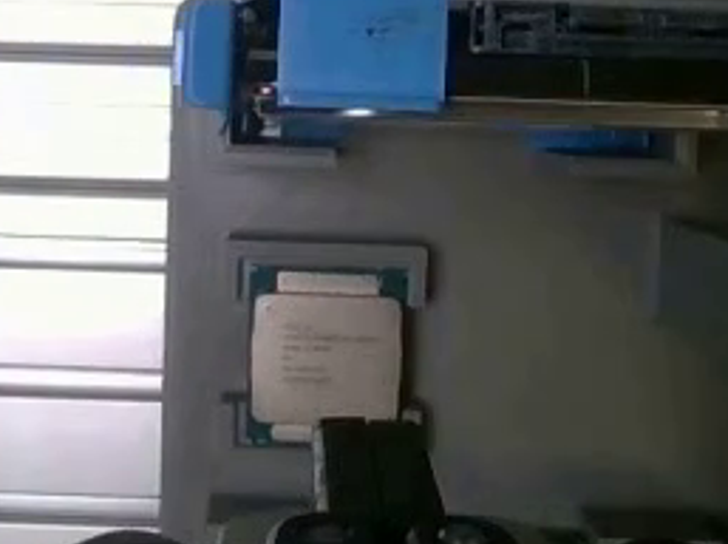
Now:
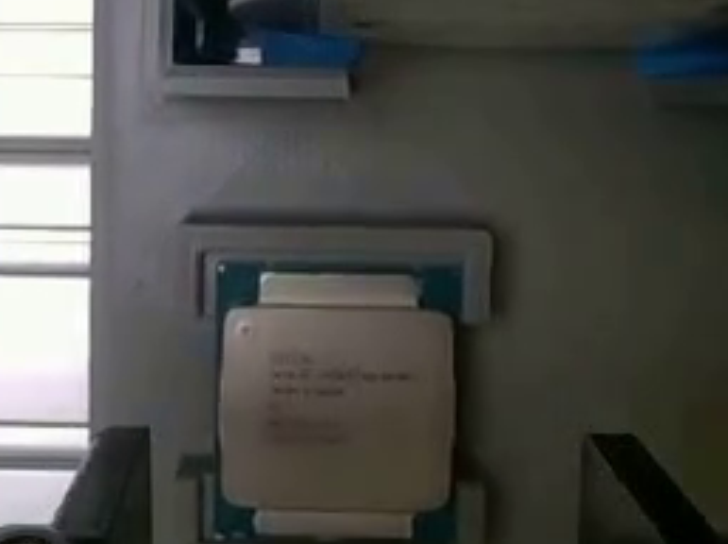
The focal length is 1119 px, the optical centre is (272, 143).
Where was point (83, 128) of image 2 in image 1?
[163, 174]
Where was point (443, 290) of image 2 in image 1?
[395, 284]
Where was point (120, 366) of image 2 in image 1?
[185, 332]
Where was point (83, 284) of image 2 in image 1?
[161, 278]
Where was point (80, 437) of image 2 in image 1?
[157, 379]
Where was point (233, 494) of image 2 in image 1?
[258, 414]
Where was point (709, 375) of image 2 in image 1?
[570, 344]
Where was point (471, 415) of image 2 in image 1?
[414, 367]
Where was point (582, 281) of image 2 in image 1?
[487, 281]
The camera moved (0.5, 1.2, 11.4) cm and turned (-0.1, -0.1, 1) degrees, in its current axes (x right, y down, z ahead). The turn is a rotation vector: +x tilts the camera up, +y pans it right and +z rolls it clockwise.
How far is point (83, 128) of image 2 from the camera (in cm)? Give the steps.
Same point in image 1: (163, 174)
Lens distortion: small
Without the rotation = (163, 174) rotated by (0.1, 0.1, -1) degrees = (166, 174)
Parallax in x = 166 - 83 = 83 px
Pixels from centre = 166 - 272 = -106 px
Depth = (focal length × move right - pixels from centre × move ahead) / parallax = (1119 × 0.5 - (-106) × 11.4) / 83 = (559.5 - (-1208.4)) / 83 = 1767.9 / 83 = 21.3 cm
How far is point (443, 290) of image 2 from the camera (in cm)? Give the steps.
Same point in image 1: (395, 284)
Lens distortion: small
Without the rotation = (395, 284) rotated by (0.1, 0.1, -1) degrees = (399, 280)
Parallax in x = 399 - 443 = -44 px
Pixels from centre = 399 - 272 = 127 px
Depth = (focal length × move right - pixels from centre × move ahead) / parallax = (1119 × 0.5 - 127 × 11.4) / (-44) = (559.5 - 1447.8) / (-44) = -888.3 / (-44) = 20.2 cm
